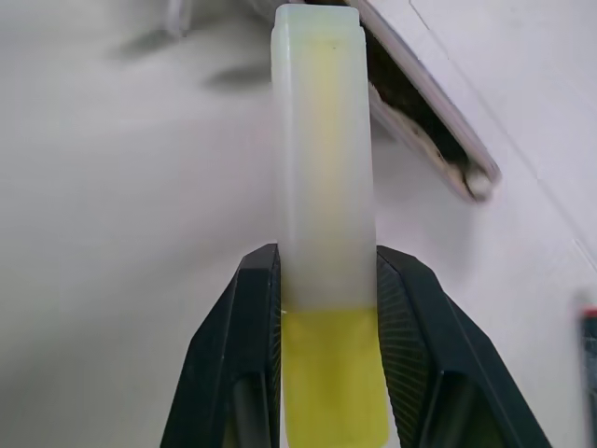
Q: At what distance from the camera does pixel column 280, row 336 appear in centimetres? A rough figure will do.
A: about 8 cm
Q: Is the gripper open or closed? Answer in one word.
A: Closed
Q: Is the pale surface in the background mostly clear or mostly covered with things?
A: Mostly clear
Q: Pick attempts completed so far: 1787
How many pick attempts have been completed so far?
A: 1787 pick attempts have been completed so far.
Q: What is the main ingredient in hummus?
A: Chickpeas
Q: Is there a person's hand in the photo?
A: No, there isn't.
